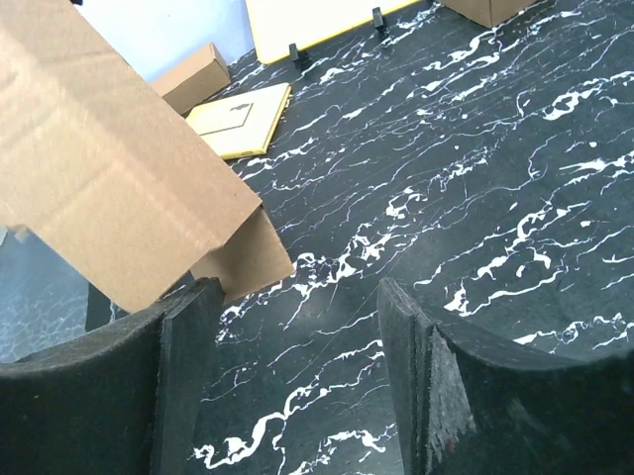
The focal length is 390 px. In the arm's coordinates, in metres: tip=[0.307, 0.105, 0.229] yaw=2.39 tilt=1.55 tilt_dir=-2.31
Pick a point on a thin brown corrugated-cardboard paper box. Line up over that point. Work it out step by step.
Thin brown corrugated-cardboard paper box: at (106, 175)
Spot straight below the gripper: (415, 415)
Offset right in the image ~ -0.029 m
Offset up in the image ~ 0.007 m
Image right, in the arm's axes = (cos(yaw), sin(yaw)) = (cos(2.39), sin(2.39)) = (-0.731, 0.683)
Image up, in the arm's axes = (-sin(yaw), cos(yaw)) = (-0.683, -0.731)
Move = offset right * image right + offset up * image up = -0.029 * (-0.731, 0.683) + 0.007 * (-0.683, -0.731) = (0.016, -0.025) m
Goal = tip + move = (0.307, 0.105) + (0.016, -0.025) = (0.323, 0.080) m
Distance to move = sqrt(0.016**2 + (-0.025)**2) = 0.030 m
Lined up already (within 0.02 m)? 0.030 >= 0.02, so no
